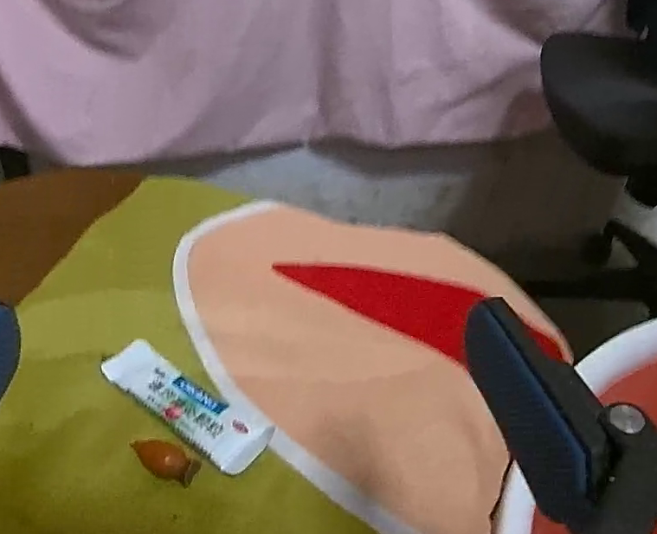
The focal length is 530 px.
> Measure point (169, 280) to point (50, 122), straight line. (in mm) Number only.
937
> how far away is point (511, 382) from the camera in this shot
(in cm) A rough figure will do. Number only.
10
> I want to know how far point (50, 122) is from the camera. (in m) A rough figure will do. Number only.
0.97
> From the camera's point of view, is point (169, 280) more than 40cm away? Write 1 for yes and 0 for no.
0
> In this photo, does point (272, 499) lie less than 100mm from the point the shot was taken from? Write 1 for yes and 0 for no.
0
